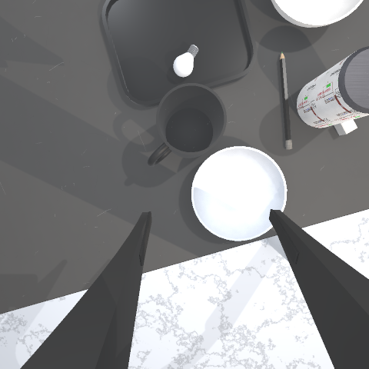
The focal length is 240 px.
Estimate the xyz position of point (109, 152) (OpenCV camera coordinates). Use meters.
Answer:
(-0.121, -0.052, 0.386)

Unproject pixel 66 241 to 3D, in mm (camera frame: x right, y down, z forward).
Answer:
(-198, 95, 396)

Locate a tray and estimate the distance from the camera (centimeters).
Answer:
[170,35], 37.0 centimeters

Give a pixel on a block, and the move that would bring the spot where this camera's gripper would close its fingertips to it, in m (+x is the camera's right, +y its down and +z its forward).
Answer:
(345, 127), offset (0.227, -0.102, 0.239)

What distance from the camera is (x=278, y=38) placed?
14.71 inches

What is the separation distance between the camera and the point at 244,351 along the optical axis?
1171 millimetres

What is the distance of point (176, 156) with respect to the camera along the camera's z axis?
0.39m

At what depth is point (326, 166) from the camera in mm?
388

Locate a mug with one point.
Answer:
(189, 122)

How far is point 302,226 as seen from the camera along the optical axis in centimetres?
39.5

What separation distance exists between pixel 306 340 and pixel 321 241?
487mm

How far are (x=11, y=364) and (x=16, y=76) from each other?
1.45 metres

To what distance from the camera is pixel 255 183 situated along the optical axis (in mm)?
386

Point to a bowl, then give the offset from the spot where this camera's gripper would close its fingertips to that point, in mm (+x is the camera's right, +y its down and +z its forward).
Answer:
(238, 193), offset (73, -2, 261)

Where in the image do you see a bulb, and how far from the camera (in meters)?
(185, 62), 0.345 meters

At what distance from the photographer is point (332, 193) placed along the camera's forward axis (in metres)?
0.39

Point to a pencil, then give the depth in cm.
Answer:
(285,102), 37.2 cm

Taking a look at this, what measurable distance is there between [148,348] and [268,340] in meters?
0.58

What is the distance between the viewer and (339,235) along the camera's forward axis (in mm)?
1130

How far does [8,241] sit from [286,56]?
0.54 metres
